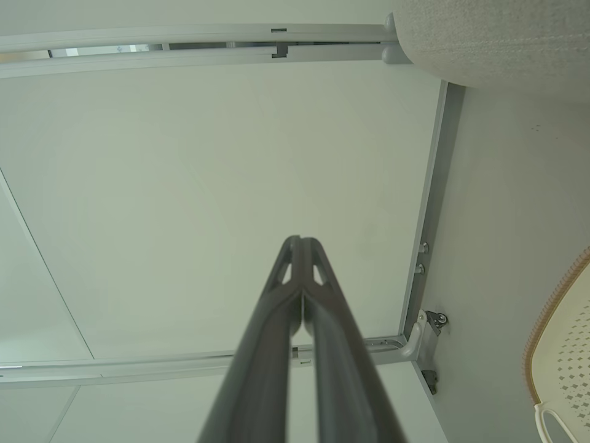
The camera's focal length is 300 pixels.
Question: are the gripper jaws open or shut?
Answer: The gripper's fingertips are shut together.

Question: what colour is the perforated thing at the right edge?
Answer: cream with a tan rim

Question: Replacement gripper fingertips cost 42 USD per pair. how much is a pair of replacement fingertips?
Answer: A pair of replacement fingertips costs 42 USD.

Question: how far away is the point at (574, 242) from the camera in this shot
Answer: 0.514 m

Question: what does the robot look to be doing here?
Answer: It's not clear, since the gripper isn't holding anything and no task is obvious from this frame.

